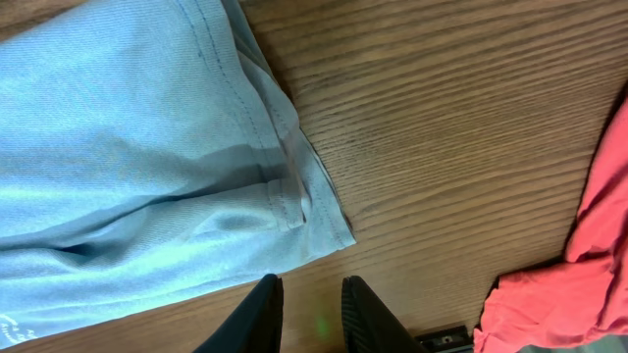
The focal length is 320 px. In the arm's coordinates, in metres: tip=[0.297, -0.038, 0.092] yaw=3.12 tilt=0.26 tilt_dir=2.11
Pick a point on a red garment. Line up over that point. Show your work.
Red garment: at (556, 307)
Spot straight below the gripper: (287, 130)
Offset right in the picture: about 0.253 m
Offset up in the picture: about -0.204 m
Picture right, in the arm's axes = (cos(yaw), sin(yaw)) = (cos(3.12), sin(3.12)) = (-1.000, 0.022)
Picture up, in the arm's axes = (-sin(yaw), cos(yaw)) = (-0.022, -1.000)
Move = offset right * picture right + offset up * picture up = 0.253 * (-1.000, 0.022) + (-0.204) * (-0.022, -1.000) = (-0.249, 0.210) m
New position = tip + move = (0.297, -0.038) + (-0.249, 0.210) = (0.048, 0.172) m
Distance to move = sqrt((-0.249)^2 + 0.210^2) = 0.326 m
Already lined up (within 0.02 m)? 0.326 >= 0.02, so no
